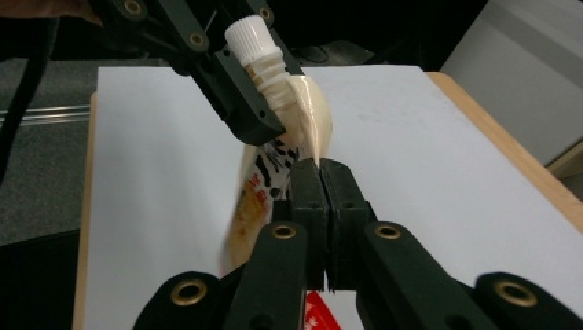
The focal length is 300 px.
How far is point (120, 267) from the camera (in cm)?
22.8
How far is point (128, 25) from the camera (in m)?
0.11
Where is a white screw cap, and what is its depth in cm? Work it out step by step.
Pixel: (249, 40)
Endpoints: (239, 21), (259, 57)
Apparent size = sqrt((259 - 239)**2 + (57 - 21)**2) = 41 px
Actual size ~ 1.5 cm
Distance from the camera = focal length * actual size / apparent size = 300 * 1.5 / 41 = 11.0 cm
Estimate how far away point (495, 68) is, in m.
1.35
